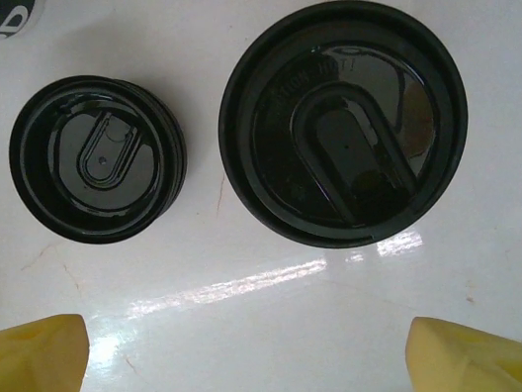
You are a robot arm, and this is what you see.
Q1. Looking at the image, is the takeout coffee located at <343, 122> situated on the gripper's left or right?
A1. Right

Q2. gripper axis vs the loose black lid located at <98, 159>: inside 50 millimeters?
A2. No

Q3. I want to know how far the takeout coffee located at <343, 122> is from the camera. (in mm)
A3. 127 millimeters

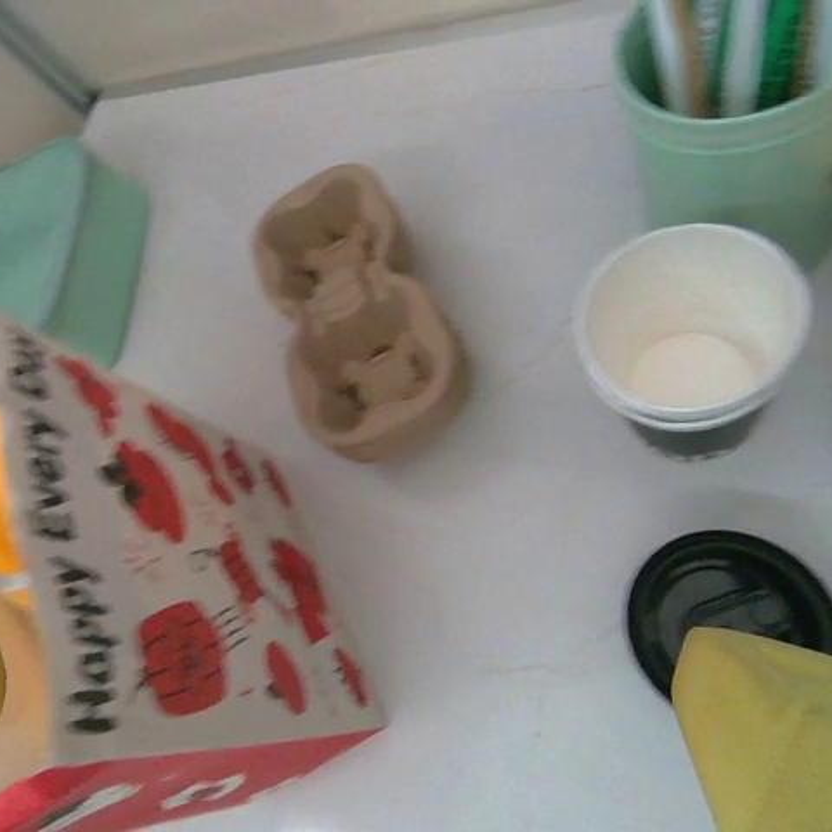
Q4. Looking at the image, is the loose black lid located at <732, 604> situated on the gripper's left or right?
A4. Right

Q5. I want to know how far the paper cup located at <692, 356> is from the camera. (in mm)
A5. 362 millimeters

